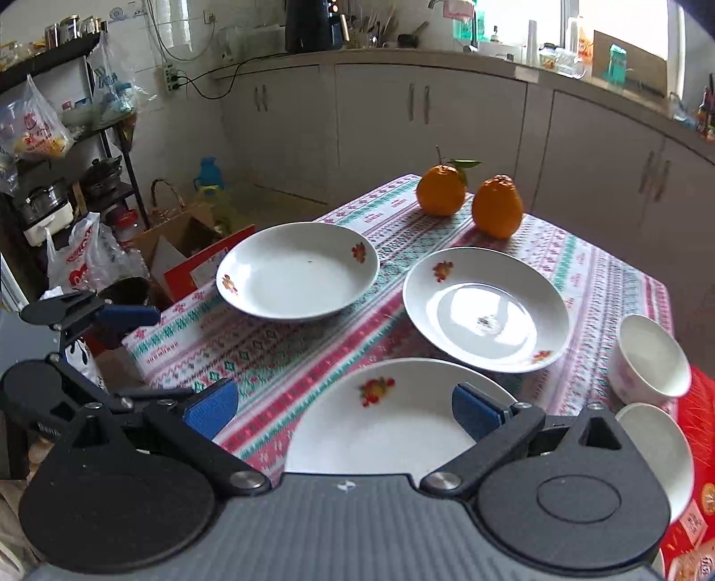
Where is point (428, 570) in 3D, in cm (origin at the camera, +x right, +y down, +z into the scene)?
(1.2, 3.8, 3.6)

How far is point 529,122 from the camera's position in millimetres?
797

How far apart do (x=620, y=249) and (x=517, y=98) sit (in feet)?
1.927

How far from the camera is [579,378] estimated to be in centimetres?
27.0

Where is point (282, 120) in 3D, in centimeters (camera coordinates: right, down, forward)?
(-30.7, -88.8, 138.5)

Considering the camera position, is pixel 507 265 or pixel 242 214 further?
pixel 242 214

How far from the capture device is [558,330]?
0.949 ft

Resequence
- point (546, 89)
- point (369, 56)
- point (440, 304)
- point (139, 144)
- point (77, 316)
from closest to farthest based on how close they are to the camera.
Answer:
1. point (77, 316)
2. point (440, 304)
3. point (546, 89)
4. point (369, 56)
5. point (139, 144)

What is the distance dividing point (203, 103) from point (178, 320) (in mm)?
1676

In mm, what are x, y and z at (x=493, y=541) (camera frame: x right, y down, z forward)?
(24, 38, 41)

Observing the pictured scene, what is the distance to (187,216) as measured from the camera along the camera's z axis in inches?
40.59

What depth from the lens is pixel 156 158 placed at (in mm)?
1392

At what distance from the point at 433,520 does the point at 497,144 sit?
1139mm

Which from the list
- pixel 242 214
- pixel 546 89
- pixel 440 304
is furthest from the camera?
pixel 242 214

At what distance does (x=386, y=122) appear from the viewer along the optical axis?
1.104 meters

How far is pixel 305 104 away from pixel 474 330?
4.397 ft

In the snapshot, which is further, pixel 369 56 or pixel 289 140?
pixel 289 140

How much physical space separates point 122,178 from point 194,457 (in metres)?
1.662

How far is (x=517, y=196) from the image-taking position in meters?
0.410

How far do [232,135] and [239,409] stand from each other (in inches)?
72.14

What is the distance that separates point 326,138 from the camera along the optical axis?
1311 mm

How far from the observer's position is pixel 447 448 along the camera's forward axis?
0.233 metres
